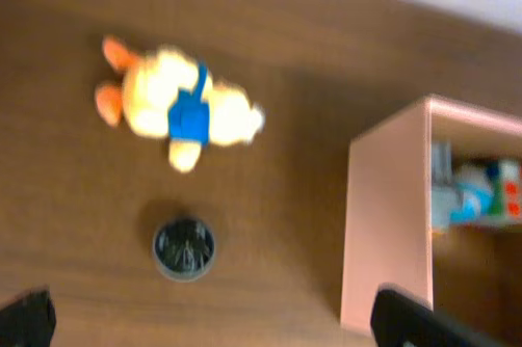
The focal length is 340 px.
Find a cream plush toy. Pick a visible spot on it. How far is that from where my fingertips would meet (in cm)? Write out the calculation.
Where the fingertips would meet: pixel (212, 307), depth ≈ 9.5 cm
Cream plush toy: pixel (183, 108), depth ≈ 28.0 cm
Ahead = object depth − fingertip depth = 28.0 − 9.5 = 18.5 cm
Right of the fingertips ≈ -2.6 cm
Down from the fingertips ≈ -10.0 cm
Straight-line distance = √(ahead² + right² + down²) = √(18.5² + (-2.6)² + (-10.0)²) = 21.2 cm
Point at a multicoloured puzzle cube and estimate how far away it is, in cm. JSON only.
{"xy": [518, 178], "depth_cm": 32.6}
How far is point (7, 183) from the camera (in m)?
0.288
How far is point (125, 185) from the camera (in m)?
0.308
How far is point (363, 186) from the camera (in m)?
0.326
